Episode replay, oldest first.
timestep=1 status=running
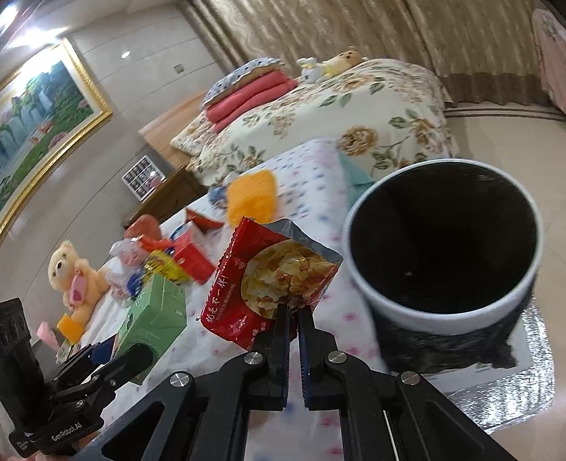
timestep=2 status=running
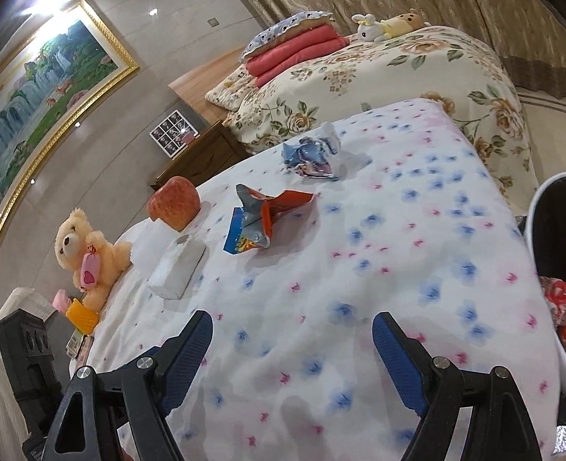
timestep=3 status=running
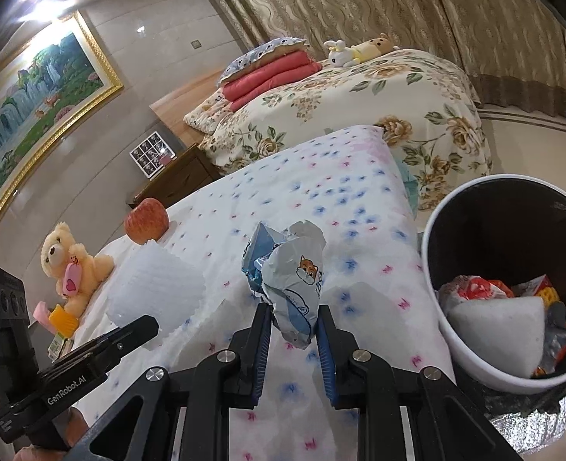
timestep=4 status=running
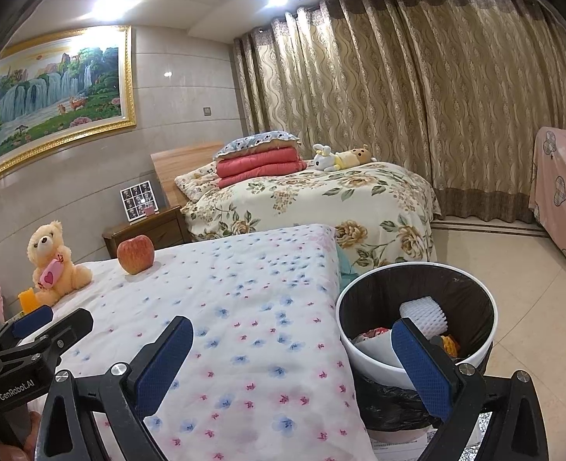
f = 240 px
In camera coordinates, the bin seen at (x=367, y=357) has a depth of 180 mm.
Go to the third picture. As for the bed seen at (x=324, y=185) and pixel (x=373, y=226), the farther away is the bed seen at (x=324, y=185).
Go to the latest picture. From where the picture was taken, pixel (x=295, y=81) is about 1976 mm away.
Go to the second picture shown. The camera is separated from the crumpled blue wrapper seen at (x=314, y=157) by 230 mm.
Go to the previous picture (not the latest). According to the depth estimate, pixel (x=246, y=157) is 1247 mm from the camera.
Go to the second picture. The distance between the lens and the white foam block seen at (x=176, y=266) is 245 mm.
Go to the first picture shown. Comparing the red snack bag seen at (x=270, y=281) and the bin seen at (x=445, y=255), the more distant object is the bin.
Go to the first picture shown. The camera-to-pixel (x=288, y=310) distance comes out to 104 mm.
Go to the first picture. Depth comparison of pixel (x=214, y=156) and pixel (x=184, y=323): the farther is pixel (x=214, y=156).
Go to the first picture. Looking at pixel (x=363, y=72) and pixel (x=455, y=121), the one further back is pixel (x=455, y=121).
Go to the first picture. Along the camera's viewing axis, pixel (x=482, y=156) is 795 mm out.
